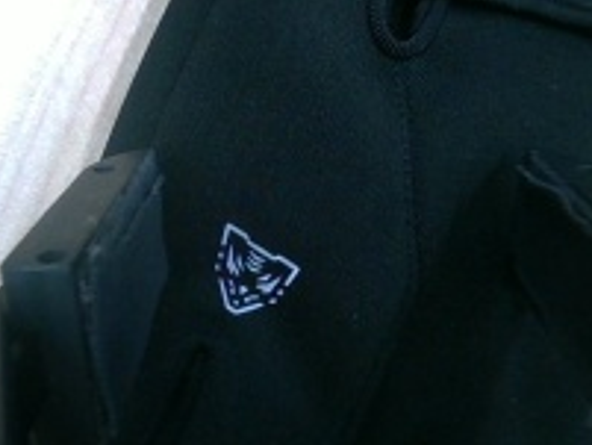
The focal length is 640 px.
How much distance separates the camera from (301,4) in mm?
95

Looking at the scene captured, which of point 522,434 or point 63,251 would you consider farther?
point 522,434

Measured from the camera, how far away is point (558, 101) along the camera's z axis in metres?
0.103

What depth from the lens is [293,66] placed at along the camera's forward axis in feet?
0.310

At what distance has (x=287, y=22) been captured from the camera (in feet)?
0.311

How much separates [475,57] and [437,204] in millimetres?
24

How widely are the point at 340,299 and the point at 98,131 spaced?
0.191ft

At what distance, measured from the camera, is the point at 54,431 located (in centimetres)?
7.5

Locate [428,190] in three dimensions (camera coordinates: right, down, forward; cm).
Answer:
(2.0, -0.5, 9.8)

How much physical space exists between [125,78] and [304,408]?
0.070 metres

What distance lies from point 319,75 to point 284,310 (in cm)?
3.6

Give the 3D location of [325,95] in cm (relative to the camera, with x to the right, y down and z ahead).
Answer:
(0.4, -1.9, 9.5)

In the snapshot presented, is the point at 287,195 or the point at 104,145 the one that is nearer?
the point at 287,195

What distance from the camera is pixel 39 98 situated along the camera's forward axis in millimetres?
120

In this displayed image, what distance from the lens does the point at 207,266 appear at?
9.7 centimetres

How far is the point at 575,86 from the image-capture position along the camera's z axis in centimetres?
10.4

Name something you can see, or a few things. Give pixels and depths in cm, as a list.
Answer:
- glove (381,122): 9.6 cm
